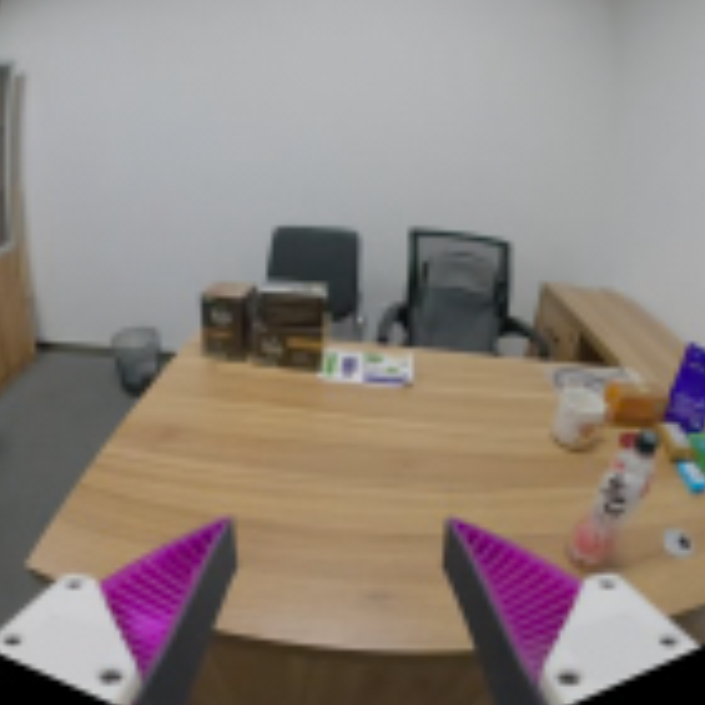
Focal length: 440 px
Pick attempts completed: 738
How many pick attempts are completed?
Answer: 738 pick attempts
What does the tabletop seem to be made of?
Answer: The tabletop seems to be made of wood or a wood-look laminate.
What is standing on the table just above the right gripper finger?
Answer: a bottle with a dark cap
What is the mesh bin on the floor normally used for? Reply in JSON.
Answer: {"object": "mesh bin", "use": "holding trash"}
Camera distance of the brown box seen at [259, 319] in m? Tell me briefly.
Answer: 0.87 m, roughly.
